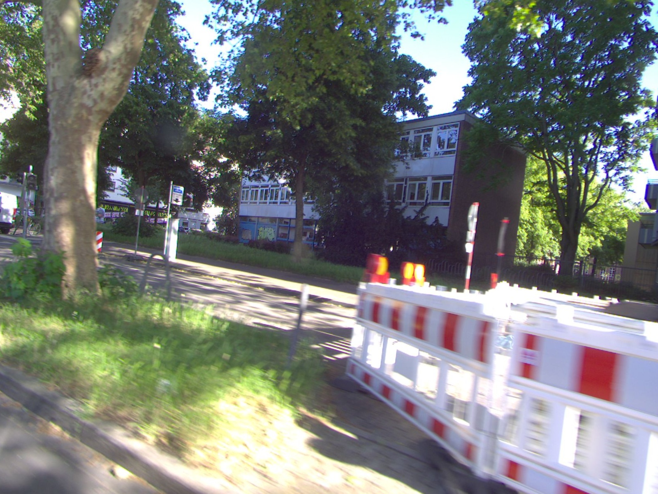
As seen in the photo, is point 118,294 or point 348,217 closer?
point 118,294

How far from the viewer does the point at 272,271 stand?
58.8 ft

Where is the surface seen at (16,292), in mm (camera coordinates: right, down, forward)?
(-3650, 517, 4926)

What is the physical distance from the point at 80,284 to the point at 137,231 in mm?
23850

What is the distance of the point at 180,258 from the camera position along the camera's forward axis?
19.9 meters

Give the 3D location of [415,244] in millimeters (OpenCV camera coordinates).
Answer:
(5901, -174, 27365)

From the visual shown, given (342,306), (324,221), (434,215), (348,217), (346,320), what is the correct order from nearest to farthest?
(346,320) → (342,306) → (348,217) → (434,215) → (324,221)

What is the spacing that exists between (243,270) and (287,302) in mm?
6645

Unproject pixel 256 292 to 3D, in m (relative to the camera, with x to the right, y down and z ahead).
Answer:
(-2.20, 1.34, 12.55)

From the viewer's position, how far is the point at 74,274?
17.7ft

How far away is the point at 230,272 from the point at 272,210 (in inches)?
1274

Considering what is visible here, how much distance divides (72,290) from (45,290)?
29 centimetres

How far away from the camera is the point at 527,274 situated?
22902mm

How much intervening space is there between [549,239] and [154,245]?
4201 centimetres

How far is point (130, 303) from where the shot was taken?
19.3 feet

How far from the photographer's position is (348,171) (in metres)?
19.1

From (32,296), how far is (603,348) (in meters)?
5.79

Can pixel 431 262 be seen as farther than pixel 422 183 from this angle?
No

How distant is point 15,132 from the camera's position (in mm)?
31333

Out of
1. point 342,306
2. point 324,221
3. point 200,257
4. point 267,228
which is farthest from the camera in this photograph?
point 267,228

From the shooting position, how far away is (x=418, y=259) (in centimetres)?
2889

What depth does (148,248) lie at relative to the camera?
912 inches

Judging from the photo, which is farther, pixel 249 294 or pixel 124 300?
pixel 249 294
